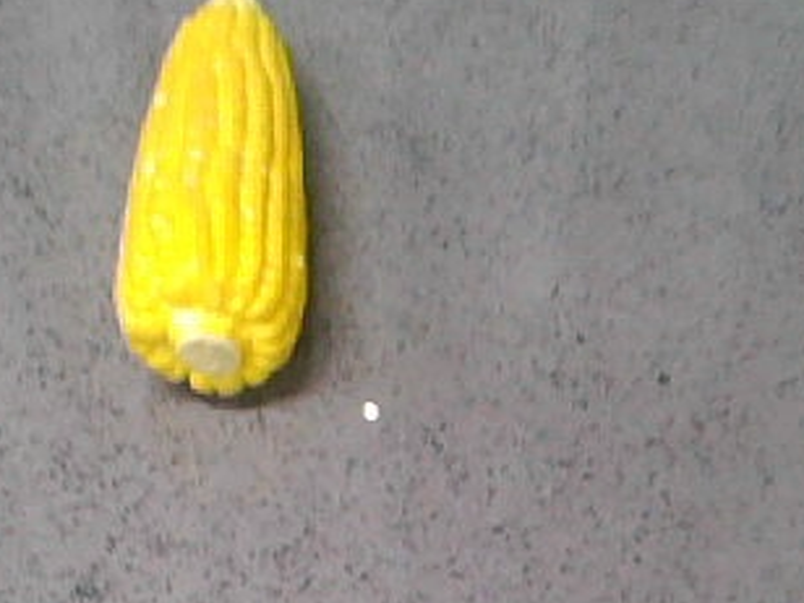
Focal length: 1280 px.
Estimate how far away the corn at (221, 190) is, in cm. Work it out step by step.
Real span ≈ 4.8 cm
Endpoints: (132, 187), (304, 193)
Span in the image = √((304 − 132)² + (193 − 187)²) = 172 px
Depth = focal length × real span ÷ span in the image = 1280 × 4.8 ÷ 172 = 35.7 cm
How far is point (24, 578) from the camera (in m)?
0.320
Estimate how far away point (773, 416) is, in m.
0.350
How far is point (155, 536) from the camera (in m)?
0.328
